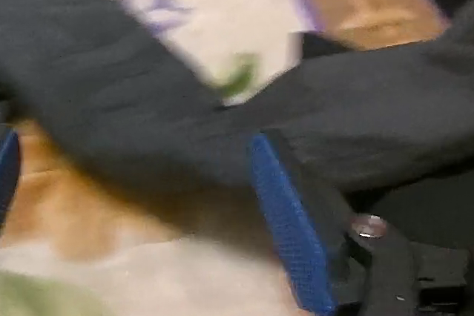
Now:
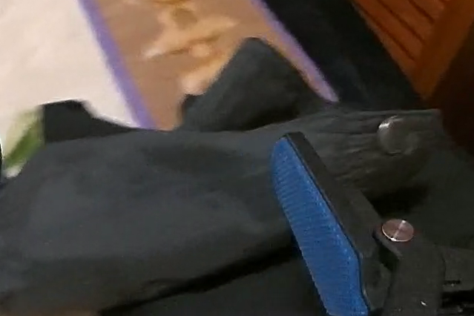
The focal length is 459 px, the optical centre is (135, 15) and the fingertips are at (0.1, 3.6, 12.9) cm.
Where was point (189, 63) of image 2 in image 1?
[380, 38]
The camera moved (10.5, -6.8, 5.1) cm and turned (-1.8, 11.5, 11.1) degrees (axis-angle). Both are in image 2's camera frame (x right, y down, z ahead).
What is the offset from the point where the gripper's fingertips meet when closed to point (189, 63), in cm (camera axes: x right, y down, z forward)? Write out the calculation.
Same point in image 1: (380, 38)
Lens distortion: too large to triangulate
Estimated depth ≈ 38.2 cm
Right of the camera = (x - centre x) * depth / focal length = (189 - 135) * 38.2 / 459 = 4.5 cm
Down from the camera = (y - centre y) * depth / focal length = (63 - 15) * 38.2 / 459 = 4.0 cm
From the fingertips = (right, down, depth) - fingertips = (4.5, 4.0, 38.2) - (0.1, 3.6, 12.9) = (4.4, 0.4, 25.3) cm
Would closing now pinch that exact spot? no
